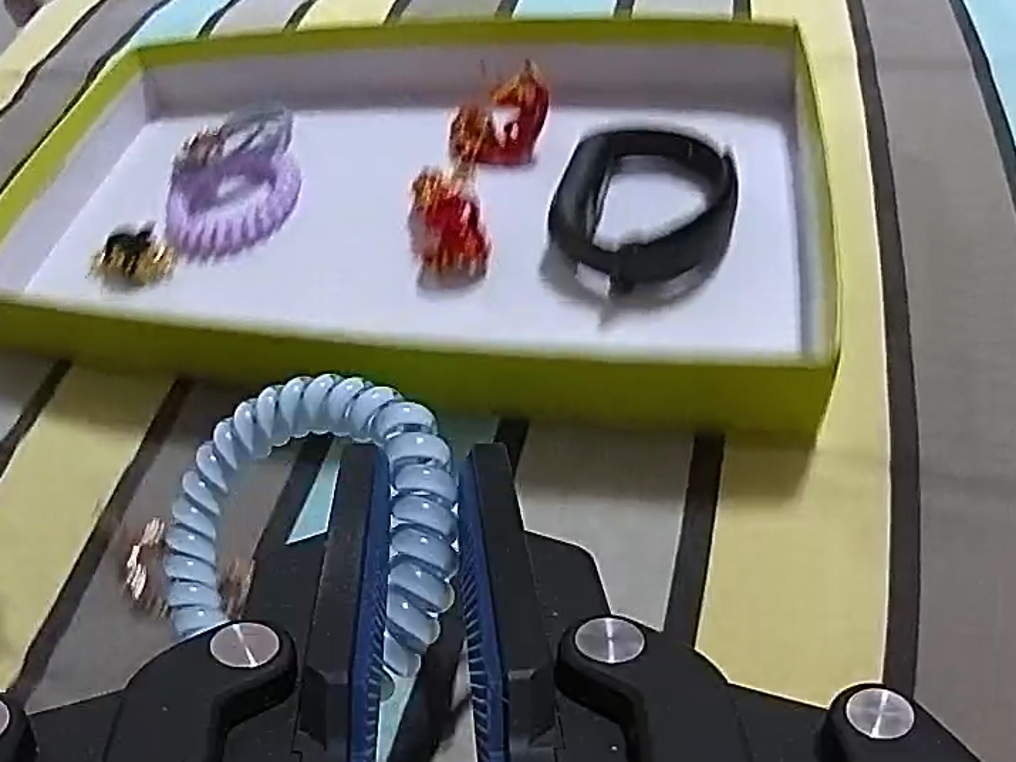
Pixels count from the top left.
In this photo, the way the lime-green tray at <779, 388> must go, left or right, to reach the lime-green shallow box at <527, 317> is left.
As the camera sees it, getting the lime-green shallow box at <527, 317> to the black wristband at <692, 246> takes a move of 0.046 m to the right, 0.021 m up and 0.011 m back.
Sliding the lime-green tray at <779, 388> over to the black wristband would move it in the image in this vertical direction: up.
